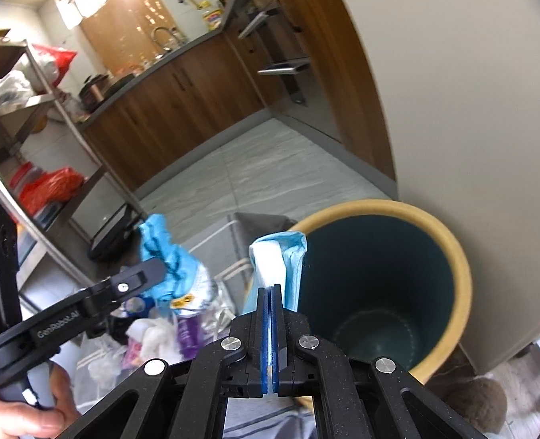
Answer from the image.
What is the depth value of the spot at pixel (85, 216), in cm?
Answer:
102.4
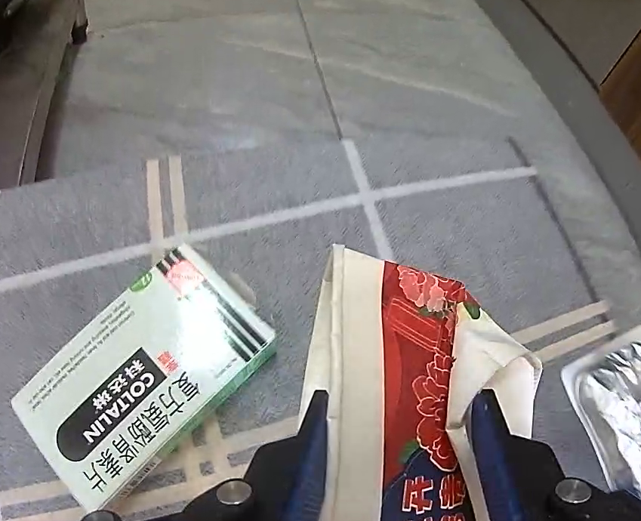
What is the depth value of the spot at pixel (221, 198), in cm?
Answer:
27.6
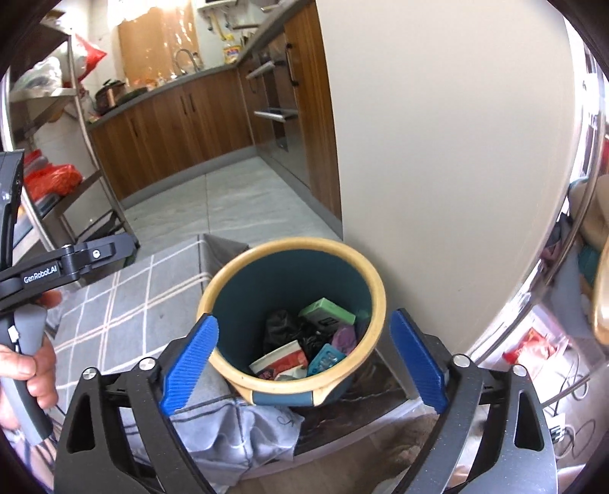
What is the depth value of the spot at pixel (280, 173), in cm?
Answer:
123.0
